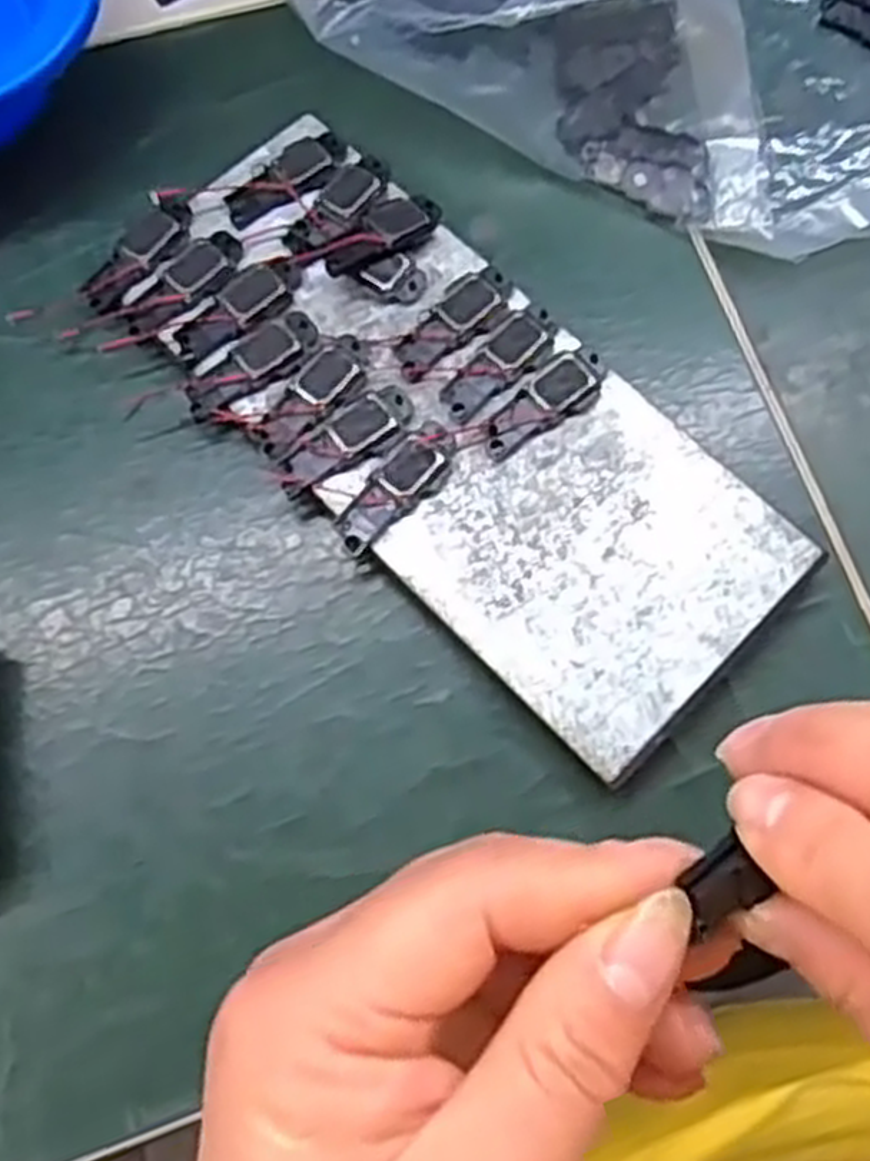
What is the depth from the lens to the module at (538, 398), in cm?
29.9
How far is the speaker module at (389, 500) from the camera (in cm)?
28.8
